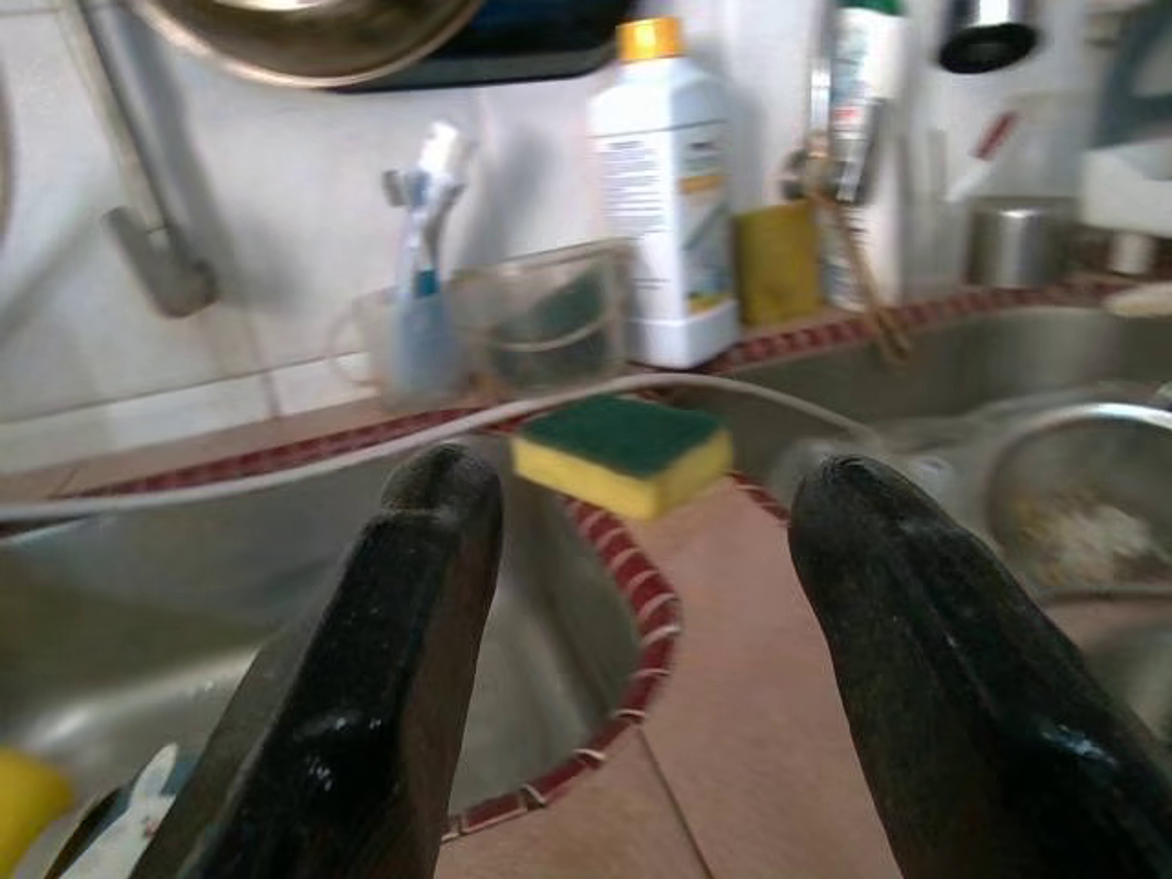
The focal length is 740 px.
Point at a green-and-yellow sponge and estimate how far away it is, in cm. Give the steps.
Pixel: (625, 456)
Opposite edges: (514, 436), (721, 475)
Span in pixels = √((721 − 514)² + (475 − 436)²) = 211 px
True span ≈ 11.1 cm
Distance = focal length × true span / span in pixels = 740 × 11.1 / 211 = 38.9 cm
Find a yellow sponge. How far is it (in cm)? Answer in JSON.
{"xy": [33, 792], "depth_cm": 33.9}
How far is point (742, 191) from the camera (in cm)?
59.7
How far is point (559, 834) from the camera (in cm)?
19.9
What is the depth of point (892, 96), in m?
0.537
